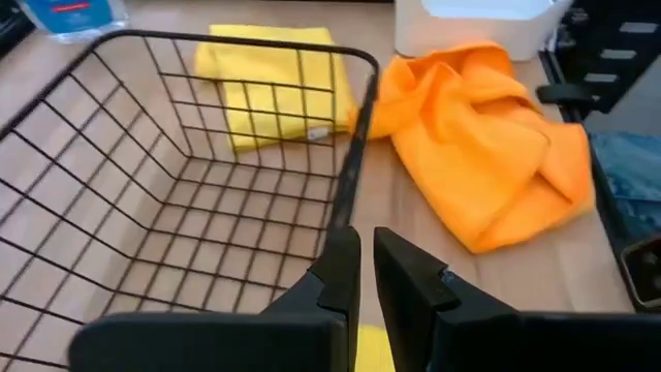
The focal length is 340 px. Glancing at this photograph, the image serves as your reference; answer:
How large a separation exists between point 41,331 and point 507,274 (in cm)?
38.0

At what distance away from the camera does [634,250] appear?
0.839ft

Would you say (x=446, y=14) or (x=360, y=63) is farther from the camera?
(x=360, y=63)

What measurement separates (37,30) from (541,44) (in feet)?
2.372

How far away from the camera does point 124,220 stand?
0.319 metres

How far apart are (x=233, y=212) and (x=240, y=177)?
4.2cm

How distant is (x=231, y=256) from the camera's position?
29.5cm

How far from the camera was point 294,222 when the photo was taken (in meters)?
0.312

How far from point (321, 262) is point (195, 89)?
411mm

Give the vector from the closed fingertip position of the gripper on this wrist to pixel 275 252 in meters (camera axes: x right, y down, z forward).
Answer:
(-0.061, 0.036, 0.185)

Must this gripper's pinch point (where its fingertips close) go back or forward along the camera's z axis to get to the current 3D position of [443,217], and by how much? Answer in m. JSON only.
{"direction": "forward", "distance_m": 0.184}

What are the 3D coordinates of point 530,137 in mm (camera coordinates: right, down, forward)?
(181, -48, 305)

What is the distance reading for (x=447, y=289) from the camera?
65 mm

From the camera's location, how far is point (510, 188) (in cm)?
29.8

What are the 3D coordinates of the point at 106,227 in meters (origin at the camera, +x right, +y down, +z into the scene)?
(-0.215, 0.036, 0.315)

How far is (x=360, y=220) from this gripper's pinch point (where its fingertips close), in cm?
20.3

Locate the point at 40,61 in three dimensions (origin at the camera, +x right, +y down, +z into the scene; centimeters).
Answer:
(-41.1, -18.1, 46.6)

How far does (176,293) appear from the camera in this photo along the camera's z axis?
276 millimetres

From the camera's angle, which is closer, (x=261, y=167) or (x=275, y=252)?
(x=275, y=252)

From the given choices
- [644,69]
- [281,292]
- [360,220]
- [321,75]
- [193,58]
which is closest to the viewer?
[281,292]

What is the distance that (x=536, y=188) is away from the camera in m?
0.306

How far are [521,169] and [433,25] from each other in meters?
0.205

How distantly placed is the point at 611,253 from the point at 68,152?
1.803 feet

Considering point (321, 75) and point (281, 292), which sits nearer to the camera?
point (281, 292)

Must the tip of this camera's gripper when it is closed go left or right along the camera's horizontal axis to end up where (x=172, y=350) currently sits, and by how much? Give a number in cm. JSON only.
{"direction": "left", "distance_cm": 2.7}

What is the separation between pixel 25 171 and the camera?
1.172ft

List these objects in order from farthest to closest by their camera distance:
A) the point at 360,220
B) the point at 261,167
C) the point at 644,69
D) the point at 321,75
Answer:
the point at 644,69, the point at 321,75, the point at 261,167, the point at 360,220
